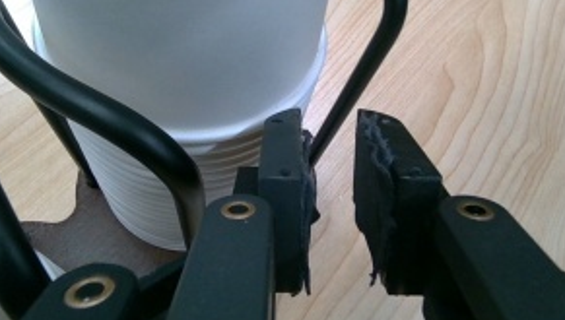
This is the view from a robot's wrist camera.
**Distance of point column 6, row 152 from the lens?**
around 19.7 cm

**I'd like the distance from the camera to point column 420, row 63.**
around 26.9 cm

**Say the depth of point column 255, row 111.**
around 8.9 cm

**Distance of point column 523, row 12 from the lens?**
around 31.3 cm

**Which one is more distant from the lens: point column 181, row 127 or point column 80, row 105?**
point column 181, row 127

